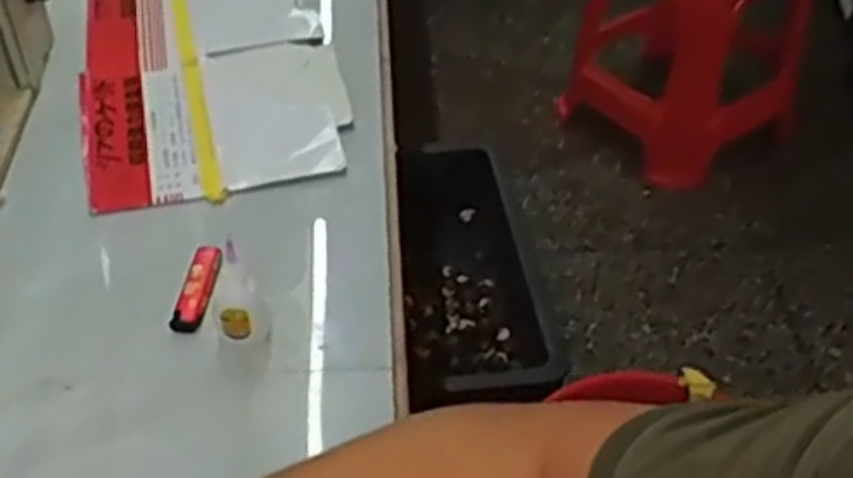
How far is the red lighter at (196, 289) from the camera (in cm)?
71.9
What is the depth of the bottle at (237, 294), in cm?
66.9
